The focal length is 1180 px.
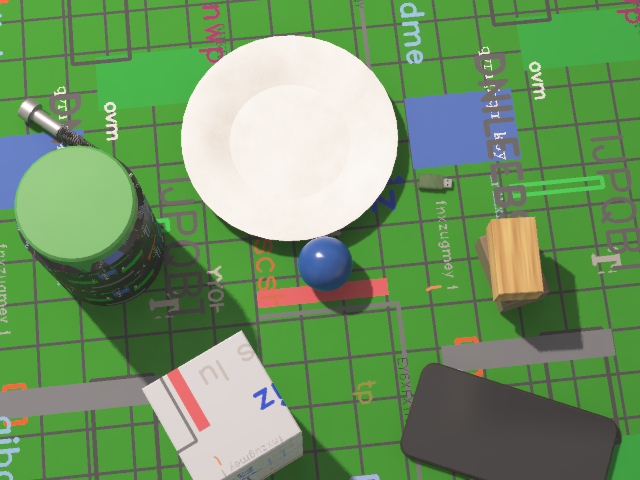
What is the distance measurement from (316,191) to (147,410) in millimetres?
218

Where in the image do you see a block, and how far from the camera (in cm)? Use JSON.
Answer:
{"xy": [514, 259], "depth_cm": 88.1}

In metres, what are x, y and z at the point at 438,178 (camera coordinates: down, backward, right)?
(-0.050, -0.952, 0.096)

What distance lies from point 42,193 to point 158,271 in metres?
0.151

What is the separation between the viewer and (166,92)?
974mm

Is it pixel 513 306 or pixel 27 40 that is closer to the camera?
pixel 513 306

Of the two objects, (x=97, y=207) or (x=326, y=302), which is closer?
(x=97, y=207)

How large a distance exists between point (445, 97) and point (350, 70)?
0.082m

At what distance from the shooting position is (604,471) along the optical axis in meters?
0.894

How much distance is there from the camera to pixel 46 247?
2.599ft

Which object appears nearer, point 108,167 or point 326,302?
point 108,167

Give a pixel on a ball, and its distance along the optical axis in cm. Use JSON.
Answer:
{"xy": [325, 264], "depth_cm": 89.6}

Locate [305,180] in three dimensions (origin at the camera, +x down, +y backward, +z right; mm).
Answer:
(-48, -952, -12)

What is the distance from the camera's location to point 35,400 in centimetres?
91.0

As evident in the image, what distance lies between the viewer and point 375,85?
959mm

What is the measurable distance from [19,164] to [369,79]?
29.3 centimetres

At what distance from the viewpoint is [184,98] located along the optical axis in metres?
0.972

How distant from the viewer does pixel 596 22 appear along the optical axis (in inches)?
39.09

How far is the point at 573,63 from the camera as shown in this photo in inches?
38.73
